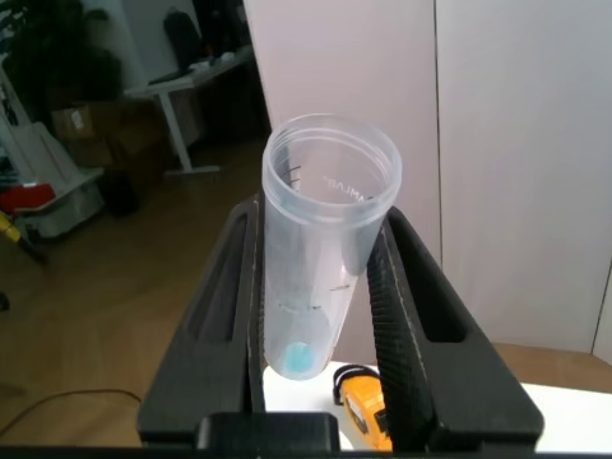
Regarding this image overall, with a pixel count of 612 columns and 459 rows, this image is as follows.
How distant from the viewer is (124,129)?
2.977 meters

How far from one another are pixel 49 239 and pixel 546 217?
291.3 centimetres

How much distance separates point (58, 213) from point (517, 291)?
2.776 m

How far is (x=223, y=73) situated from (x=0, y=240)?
2.196 meters

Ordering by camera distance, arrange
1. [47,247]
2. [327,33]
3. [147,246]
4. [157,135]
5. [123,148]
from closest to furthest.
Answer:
[327,33] → [147,246] → [47,247] → [123,148] → [157,135]

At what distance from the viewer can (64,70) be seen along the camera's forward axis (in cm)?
282.9

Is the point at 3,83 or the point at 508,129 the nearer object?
the point at 508,129

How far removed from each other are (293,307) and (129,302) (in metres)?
2.045

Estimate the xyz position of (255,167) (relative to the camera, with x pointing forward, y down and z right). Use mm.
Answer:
(3092, -465, -386)

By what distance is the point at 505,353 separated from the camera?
128.1cm

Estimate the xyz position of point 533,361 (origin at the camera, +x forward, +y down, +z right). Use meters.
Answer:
(1.245, 0.383, 0.656)

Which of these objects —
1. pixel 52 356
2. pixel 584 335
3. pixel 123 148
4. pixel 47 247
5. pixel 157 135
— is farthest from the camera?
pixel 157 135

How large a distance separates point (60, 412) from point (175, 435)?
1.749 meters

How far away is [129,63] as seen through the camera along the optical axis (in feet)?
10.251

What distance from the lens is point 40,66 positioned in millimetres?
2705

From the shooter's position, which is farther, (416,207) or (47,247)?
(47,247)

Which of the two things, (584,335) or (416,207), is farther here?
(584,335)

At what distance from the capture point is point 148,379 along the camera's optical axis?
1.505 meters

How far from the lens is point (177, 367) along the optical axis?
72mm

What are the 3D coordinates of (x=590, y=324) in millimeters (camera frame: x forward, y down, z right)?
(1175, 258, 769)

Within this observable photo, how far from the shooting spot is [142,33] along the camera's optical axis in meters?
3.094

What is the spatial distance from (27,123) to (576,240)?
10.098ft

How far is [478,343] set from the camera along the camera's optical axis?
8.0 cm
